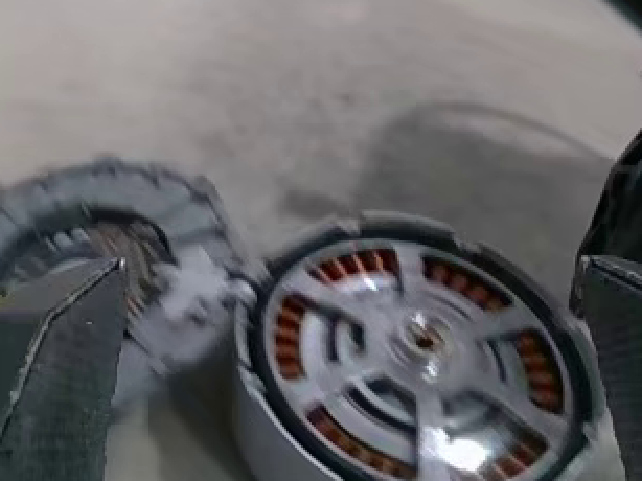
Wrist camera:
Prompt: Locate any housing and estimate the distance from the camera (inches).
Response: [419, 390], 7.0 inches

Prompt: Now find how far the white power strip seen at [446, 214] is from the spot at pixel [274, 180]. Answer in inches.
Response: no white power strip visible

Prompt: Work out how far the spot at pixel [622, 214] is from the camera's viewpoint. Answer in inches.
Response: 8.6

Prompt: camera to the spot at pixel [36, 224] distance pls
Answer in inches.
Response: 7.7

